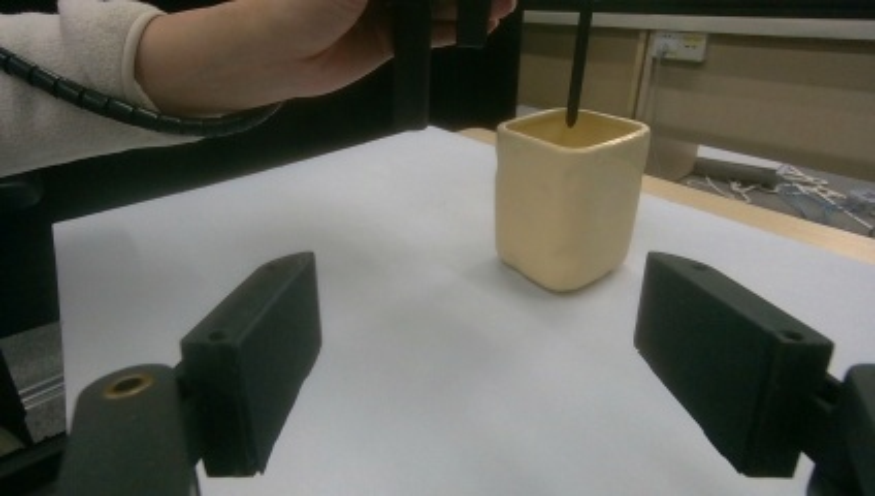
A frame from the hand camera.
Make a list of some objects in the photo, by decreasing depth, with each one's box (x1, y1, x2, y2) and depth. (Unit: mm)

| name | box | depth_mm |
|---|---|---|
| white power outlet | [652, 31, 708, 62] | 1426 |
| beige square cup | [495, 110, 650, 291] | 283 |

